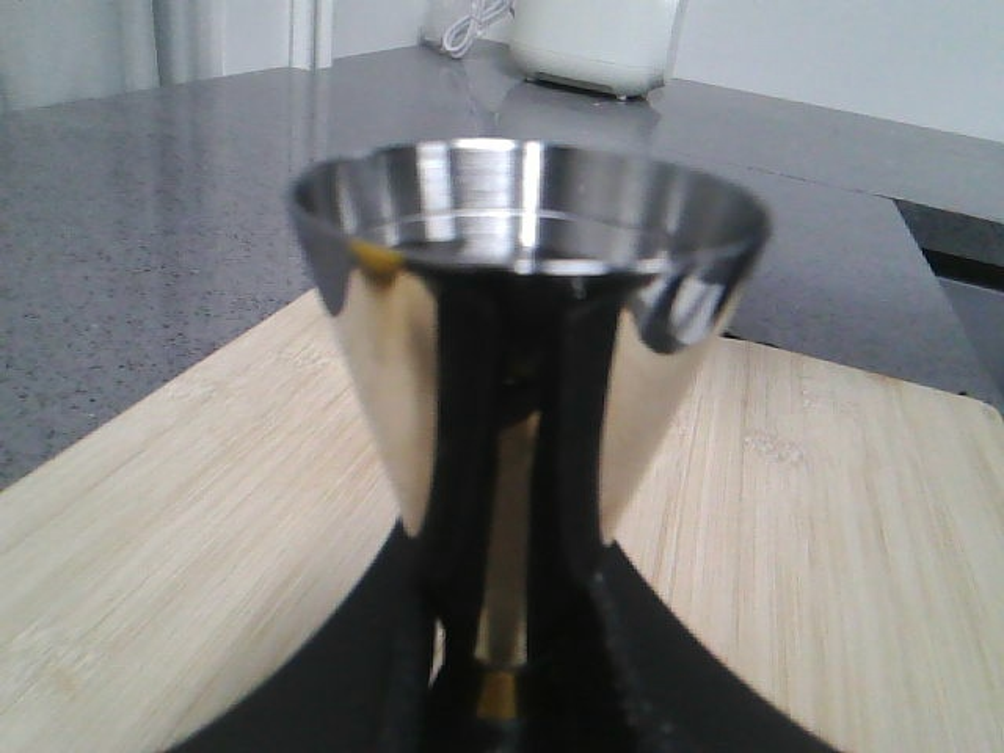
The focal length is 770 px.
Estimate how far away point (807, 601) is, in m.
0.201
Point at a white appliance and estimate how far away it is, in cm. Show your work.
Location: (601, 46)
Endpoints: (510, 49), (673, 49)
Size in pixels = 673 - 510 = 163 px
Real size ≈ 20.4 cm
Depth = focal length × real size / size in pixels = 770 × 20.4 / 163 = 96.4 cm
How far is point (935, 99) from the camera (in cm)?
115.1
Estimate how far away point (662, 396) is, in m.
0.071
